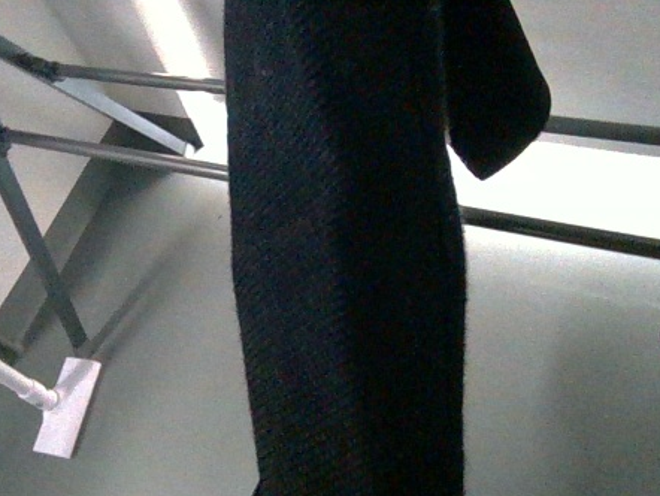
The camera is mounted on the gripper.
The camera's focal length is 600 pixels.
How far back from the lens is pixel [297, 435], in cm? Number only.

6.5

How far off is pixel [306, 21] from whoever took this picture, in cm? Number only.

6.6

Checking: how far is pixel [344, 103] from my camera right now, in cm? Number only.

6.6

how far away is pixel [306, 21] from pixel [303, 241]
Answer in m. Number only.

0.024

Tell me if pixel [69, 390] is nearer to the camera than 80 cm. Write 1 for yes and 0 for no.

0

